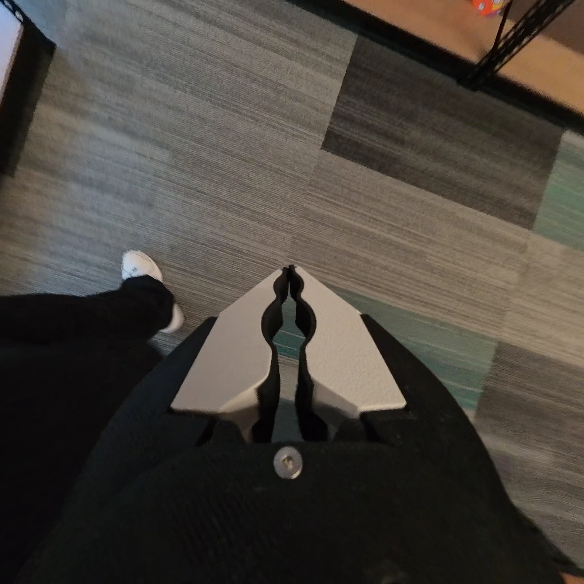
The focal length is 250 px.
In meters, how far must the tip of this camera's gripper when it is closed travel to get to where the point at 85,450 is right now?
0.21

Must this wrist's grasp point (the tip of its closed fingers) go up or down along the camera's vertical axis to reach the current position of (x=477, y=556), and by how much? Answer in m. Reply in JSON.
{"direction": "down", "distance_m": 0.055}

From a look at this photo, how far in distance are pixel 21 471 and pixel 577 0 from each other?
1.82 metres

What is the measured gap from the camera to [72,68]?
0.80 m

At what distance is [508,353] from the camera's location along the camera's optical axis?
1.00 metres

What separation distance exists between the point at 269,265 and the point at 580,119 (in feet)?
4.28

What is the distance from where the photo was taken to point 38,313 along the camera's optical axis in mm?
324

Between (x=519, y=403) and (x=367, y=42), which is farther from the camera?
(x=519, y=403)

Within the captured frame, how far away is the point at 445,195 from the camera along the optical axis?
3.125 feet

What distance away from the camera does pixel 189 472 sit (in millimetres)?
49

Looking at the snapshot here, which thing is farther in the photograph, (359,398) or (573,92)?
(573,92)

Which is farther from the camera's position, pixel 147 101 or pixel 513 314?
pixel 513 314

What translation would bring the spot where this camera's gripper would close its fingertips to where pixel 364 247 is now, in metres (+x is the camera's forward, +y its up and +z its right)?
(0.772, 0.154, 0.276)

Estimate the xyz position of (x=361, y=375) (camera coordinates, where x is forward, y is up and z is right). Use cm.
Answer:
(7.3, -2.5, 2.1)

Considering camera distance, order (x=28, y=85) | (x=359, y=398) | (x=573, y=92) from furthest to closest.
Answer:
(x=573, y=92)
(x=28, y=85)
(x=359, y=398)

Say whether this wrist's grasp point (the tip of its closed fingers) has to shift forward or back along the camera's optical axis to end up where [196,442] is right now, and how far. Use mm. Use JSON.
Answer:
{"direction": "back", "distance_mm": 96}

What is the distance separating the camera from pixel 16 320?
0.29 meters

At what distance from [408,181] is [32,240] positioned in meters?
1.33

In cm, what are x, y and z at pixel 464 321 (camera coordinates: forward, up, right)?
(97.8, -11.7, 68.9)

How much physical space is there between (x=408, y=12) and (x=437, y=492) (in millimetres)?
1306

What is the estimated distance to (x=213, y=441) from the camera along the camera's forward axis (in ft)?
0.19

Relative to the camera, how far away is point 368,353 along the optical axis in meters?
0.08

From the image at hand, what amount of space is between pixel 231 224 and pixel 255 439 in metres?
0.70

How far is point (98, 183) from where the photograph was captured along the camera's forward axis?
0.82m

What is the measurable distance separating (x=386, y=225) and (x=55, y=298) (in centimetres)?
94.9

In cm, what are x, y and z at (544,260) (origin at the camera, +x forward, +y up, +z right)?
(100.4, 12.8, 103.3)

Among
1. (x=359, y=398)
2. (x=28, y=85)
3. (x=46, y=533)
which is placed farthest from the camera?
(x=28, y=85)
